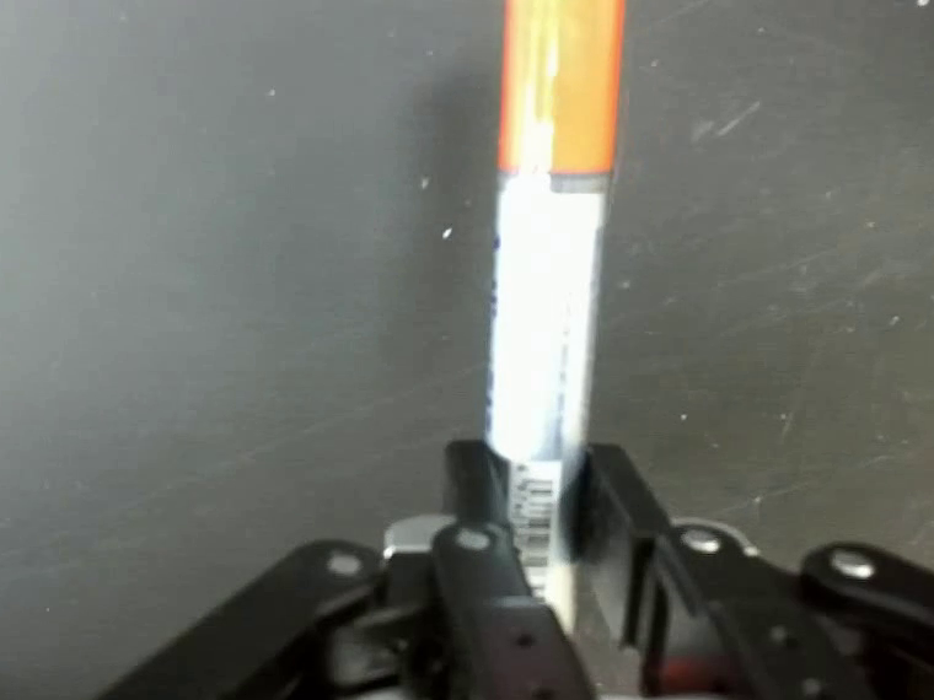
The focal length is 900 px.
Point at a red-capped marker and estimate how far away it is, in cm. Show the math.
Position in the image: (548, 297)
Endpoints: (494, 287), (598, 292)
Apparent span = sqrt((598 - 494)**2 + (292 - 287)**2) = 104 px
Actual span ~ 1.8 cm
Distance = focal length * actual span / apparent span = 900 * 1.8 / 104 = 15.6 cm
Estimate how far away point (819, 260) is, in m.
0.231
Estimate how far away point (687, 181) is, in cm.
21.8
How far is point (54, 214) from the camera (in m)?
0.201
